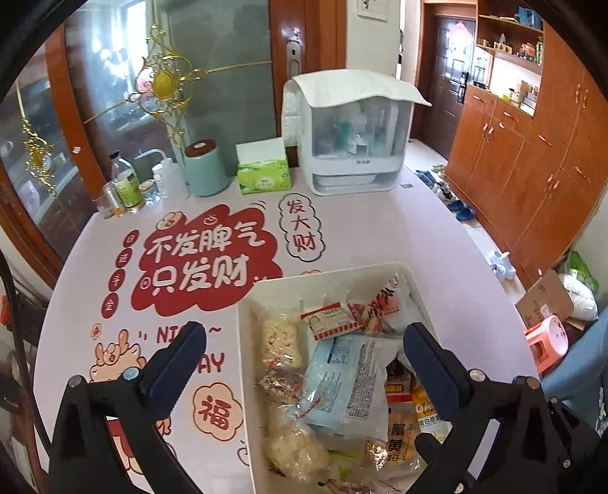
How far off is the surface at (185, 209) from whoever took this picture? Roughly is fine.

56 centimetres

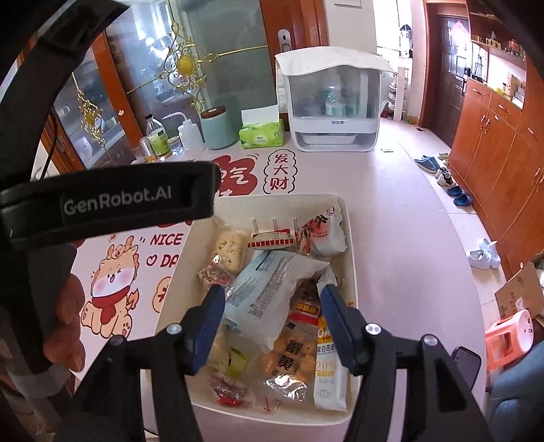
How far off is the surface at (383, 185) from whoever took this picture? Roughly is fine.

44 centimetres

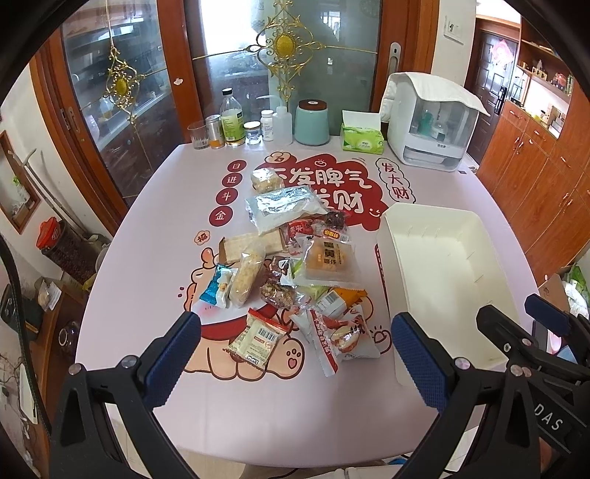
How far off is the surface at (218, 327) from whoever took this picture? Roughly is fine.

34 centimetres

